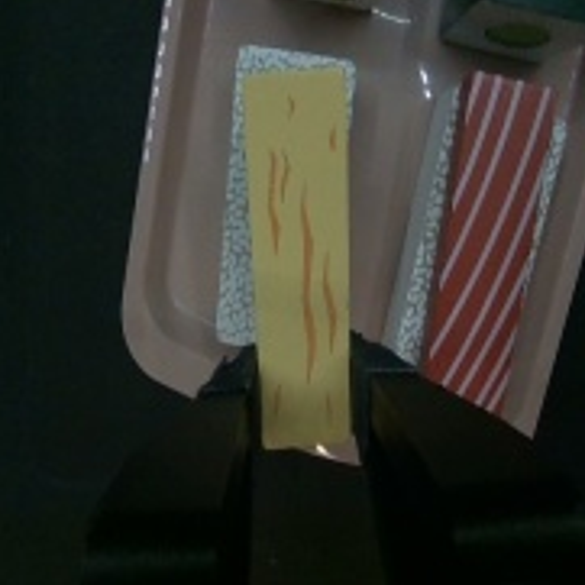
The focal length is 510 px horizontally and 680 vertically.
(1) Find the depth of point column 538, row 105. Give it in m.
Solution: I'd say 0.114 metres.
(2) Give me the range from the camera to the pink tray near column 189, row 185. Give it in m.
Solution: Approximately 0.143 metres.
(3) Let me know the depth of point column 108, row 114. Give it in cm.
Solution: Close to 14.6 centimetres.
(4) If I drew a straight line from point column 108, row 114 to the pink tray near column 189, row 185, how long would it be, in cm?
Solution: I get 2.9 centimetres.
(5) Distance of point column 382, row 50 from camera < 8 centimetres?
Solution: no
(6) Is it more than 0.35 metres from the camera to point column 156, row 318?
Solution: no
